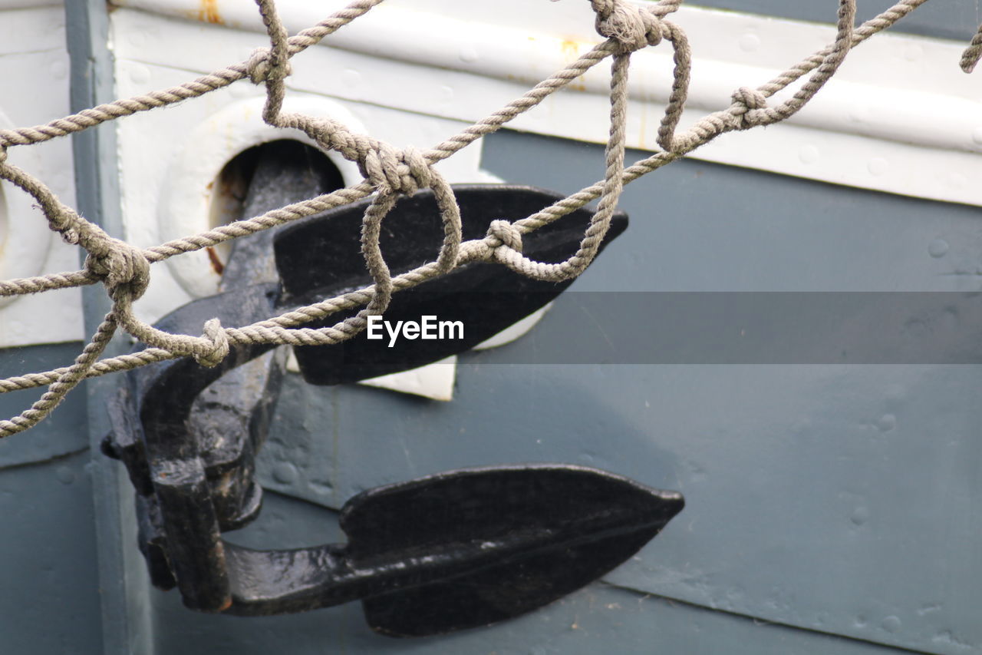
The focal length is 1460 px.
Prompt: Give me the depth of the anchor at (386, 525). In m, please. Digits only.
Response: 2.34

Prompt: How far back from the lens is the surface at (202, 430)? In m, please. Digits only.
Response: 2.16

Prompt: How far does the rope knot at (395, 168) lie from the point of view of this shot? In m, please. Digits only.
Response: 1.67

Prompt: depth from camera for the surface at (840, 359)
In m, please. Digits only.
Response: 2.39

